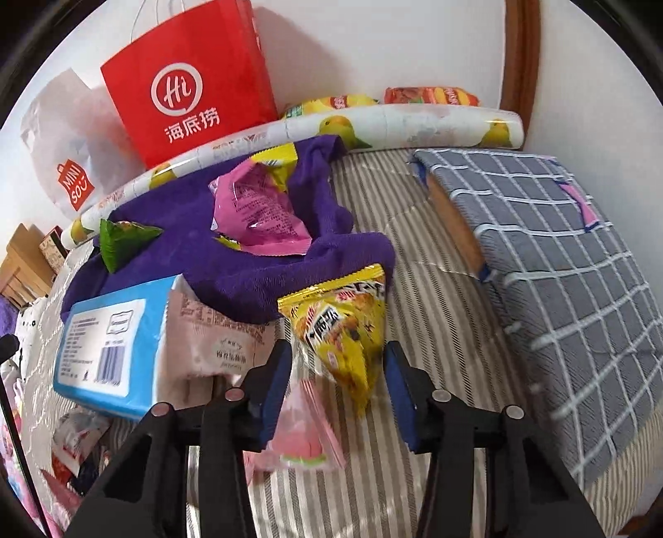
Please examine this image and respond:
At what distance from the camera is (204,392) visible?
13.7 cm

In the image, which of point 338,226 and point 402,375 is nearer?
point 402,375

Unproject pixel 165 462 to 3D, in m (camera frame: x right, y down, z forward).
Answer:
(-0.045, 0.048, 0.043)

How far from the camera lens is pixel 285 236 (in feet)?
0.616

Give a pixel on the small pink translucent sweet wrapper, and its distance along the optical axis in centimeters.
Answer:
[305, 435], 11.1 centimeters

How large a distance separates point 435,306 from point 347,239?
7.7 centimetres

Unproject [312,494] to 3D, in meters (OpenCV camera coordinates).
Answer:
(-0.014, 0.119, 0.105)

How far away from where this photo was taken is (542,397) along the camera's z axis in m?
0.098

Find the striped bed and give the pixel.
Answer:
(418, 231)

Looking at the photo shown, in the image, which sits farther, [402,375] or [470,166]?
[470,166]

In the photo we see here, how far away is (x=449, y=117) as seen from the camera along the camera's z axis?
267 millimetres

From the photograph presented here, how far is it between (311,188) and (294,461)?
209 millimetres

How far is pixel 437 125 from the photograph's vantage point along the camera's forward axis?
272 millimetres

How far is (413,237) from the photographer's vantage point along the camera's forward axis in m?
0.210

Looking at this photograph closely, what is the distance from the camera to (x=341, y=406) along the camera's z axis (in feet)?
0.450

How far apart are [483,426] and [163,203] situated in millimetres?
394

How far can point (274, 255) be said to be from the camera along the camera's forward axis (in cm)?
19.3

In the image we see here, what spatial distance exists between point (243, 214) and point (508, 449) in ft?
0.661

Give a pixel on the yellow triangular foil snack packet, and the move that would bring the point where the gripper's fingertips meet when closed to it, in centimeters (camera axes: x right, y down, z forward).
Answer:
(337,327), offset (-0.1, -1.6, -1.7)

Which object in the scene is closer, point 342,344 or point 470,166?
point 342,344
